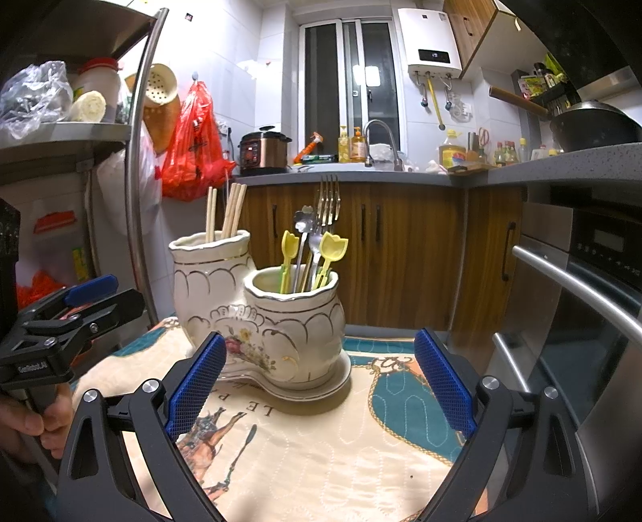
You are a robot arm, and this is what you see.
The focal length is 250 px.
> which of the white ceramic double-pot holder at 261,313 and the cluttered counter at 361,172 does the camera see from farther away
cluttered counter
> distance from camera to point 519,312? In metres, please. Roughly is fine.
0.42
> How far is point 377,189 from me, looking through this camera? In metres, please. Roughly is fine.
0.97
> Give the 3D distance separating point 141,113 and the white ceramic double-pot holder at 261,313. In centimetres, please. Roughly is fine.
57
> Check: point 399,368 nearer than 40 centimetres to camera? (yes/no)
Yes.
